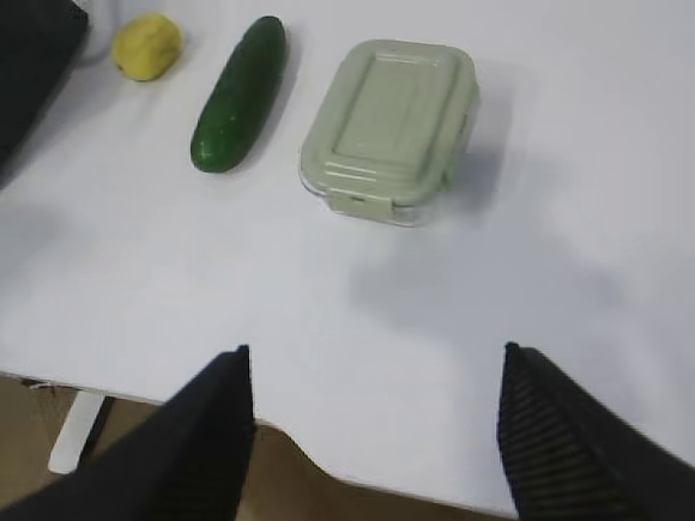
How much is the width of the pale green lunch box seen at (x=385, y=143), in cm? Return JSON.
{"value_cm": 10.6}

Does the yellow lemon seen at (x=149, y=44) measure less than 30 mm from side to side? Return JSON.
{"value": false}

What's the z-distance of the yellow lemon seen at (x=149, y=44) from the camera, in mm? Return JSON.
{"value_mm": 519}

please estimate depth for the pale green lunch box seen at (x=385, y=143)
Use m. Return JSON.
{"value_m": 0.394}

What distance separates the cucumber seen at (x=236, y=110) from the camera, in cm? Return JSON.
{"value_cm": 46.5}

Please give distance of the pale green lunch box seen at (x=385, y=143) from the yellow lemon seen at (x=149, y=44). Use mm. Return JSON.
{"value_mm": 265}

